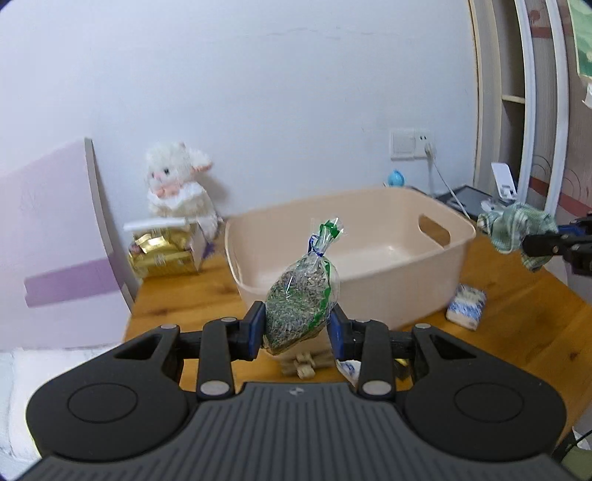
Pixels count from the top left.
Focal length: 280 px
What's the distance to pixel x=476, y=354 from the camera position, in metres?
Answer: 0.068 metres.
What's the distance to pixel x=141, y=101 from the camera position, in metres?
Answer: 0.510 metres.
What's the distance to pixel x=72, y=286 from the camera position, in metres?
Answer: 0.540 metres.
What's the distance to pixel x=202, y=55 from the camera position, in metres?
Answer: 0.501 metres.
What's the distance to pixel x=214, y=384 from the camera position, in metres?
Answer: 0.061 metres.
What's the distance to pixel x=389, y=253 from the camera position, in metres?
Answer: 0.475 metres.
